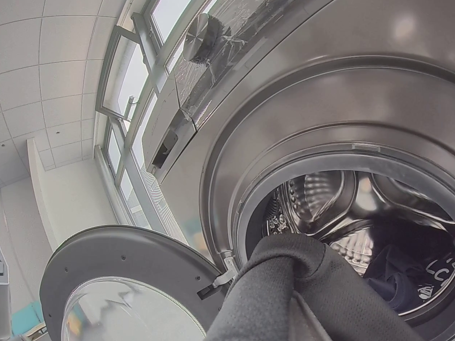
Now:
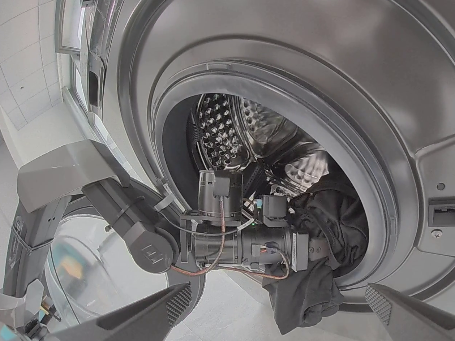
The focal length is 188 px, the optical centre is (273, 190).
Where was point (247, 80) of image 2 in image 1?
[393, 162]
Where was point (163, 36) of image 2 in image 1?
[295, 112]
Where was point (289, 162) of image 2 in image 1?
[334, 241]
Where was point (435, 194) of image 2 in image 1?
out of view
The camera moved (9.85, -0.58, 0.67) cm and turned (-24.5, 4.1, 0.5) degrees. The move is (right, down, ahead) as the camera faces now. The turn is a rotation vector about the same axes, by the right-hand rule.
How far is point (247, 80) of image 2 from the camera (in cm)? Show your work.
Same point in image 1: (393, 162)
Lens distortion: too large to triangulate
Depth by eye ≈ 10.6 cm
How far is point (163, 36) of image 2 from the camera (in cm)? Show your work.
Same point in image 1: (295, 112)
Lens distortion: too large to triangulate
Depth by eye ≈ 11.2 cm
